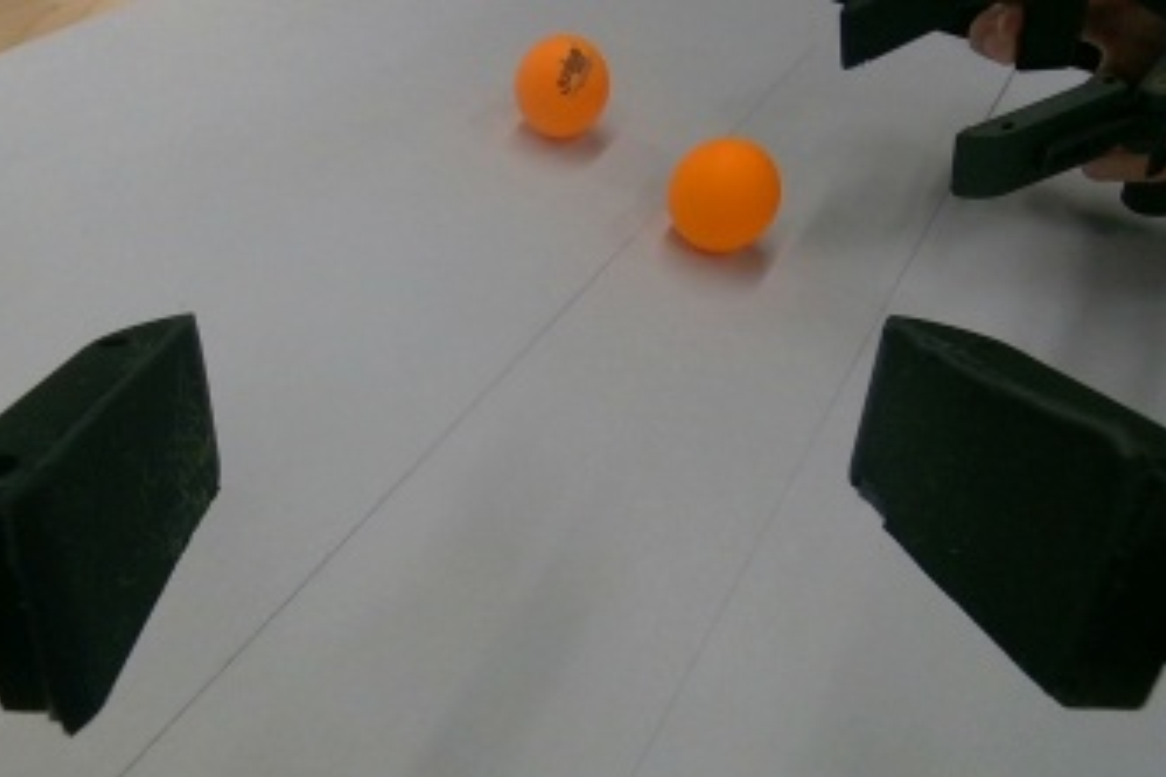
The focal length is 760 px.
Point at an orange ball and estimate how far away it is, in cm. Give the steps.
Location: (561, 71)
Edge pixels: (516, 87), (607, 87)
Span in the image = 607 - 516 = 91 px
Real span: about 3.7 cm
Distance from the camera = focal length * real span / span in the image = 760 * 3.7 / 91 = 30.9 cm
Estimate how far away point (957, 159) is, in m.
0.222
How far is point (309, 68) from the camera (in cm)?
35.8
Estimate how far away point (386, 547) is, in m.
0.204
